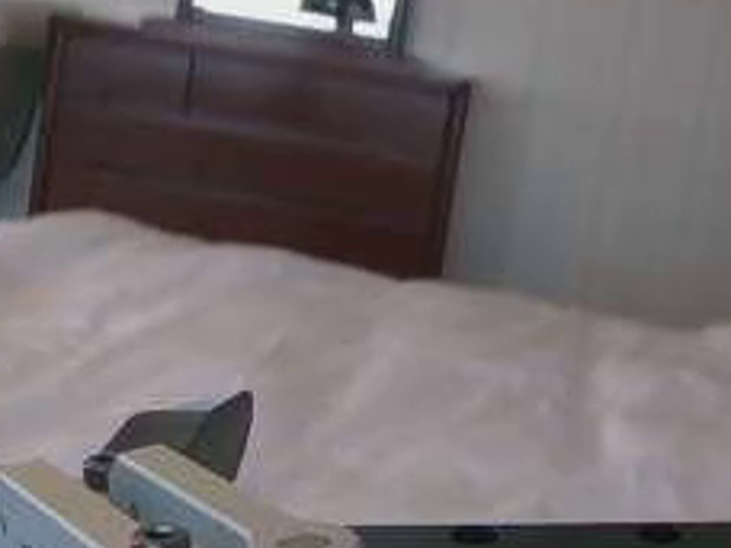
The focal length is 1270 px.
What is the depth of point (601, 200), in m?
3.757
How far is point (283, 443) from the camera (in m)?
1.113
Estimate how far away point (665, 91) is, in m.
3.730
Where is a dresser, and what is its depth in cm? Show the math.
Pixel: (315, 149)
Opposite edges: (45, 100), (455, 176)
Apparent span = sqrt((455 - 45)^2 + (176 - 100)^2) = 417 px
Real span: about 109.8 cm
Depth = focal length * real span / apparent span = 1270 * 109.8 / 417 = 334.4 cm
